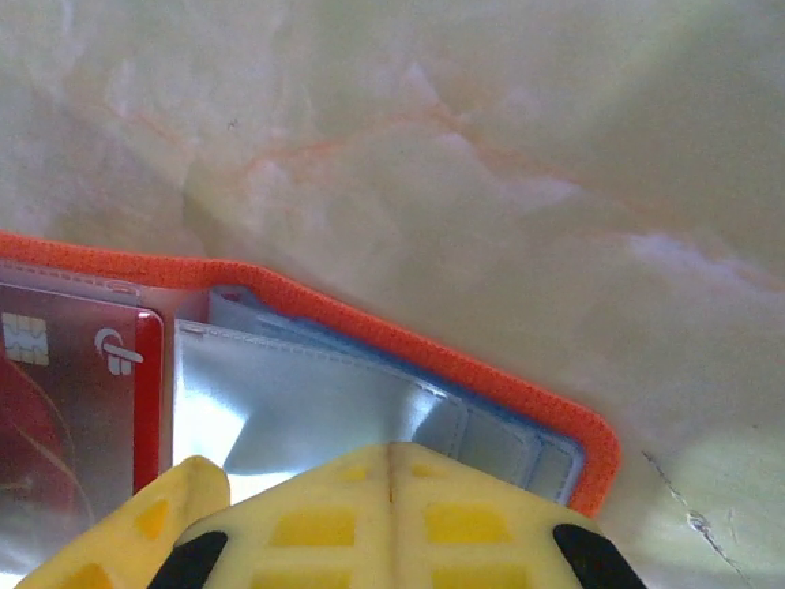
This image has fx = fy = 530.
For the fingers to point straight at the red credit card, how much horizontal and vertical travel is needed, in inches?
left by 2.7 and up by 0.2
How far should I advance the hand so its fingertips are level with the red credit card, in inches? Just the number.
0.7
